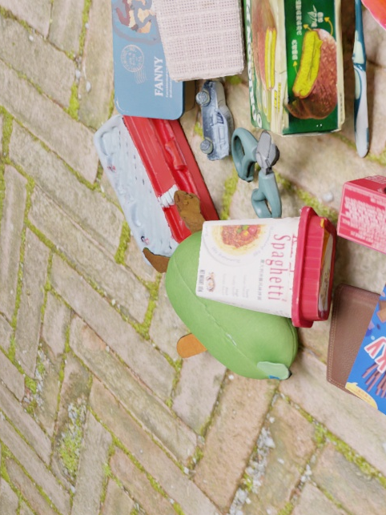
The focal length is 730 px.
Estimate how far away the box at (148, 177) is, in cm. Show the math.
Edge pixels: (114, 114), (172, 253)
Physical size ≈ 19.4 cm
Size in pixels = sqrt((172 - 114)^2 + (253 - 114)^2) = 151 px
Distance from the camera = focal length * physical size / size in pixels = 730 * 19.4 / 151 = 93.8 cm
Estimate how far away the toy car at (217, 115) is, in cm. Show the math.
Edge pixels: (211, 79), (219, 159)
Physical size ≈ 9.1 cm
Size in pixels = sqrt((219 - 211)^2 + (159 - 79)^2) = 80 px
Distance from the camera = focal length * physical size / size in pixels = 730 * 9.1 / 80 = 83.0 cm
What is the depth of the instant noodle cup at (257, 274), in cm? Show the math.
Edge pixels: (197, 265), (334, 265)
Physical size ≈ 13.8 cm
Size in pixels = 334 - 197 = 137 px
Distance from the camera = focal length * physical size / size in pixels = 730 * 13.8 / 137 = 73.5 cm
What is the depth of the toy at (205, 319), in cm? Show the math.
Edge pixels: (173, 199), (294, 359)
Physical size ≈ 23.5 cm
Size in pixels = sqrt((294 - 173)^2 + (359 - 199)^2) = 201 px
Distance from the camera = focal length * physical size / size in pixels = 730 * 23.5 / 201 = 85.3 cm
